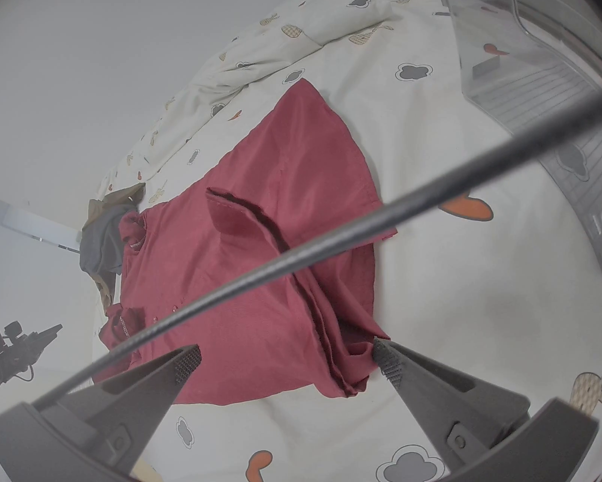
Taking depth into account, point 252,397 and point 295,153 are 9.0 inches apart.
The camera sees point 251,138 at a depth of 10.2 inches.
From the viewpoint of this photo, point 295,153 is 7.4 inches away.
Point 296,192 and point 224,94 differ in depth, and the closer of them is point 296,192.
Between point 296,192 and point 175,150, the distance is 22.7 inches.
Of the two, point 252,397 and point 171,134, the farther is point 171,134.
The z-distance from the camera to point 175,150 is 20.3 inches.
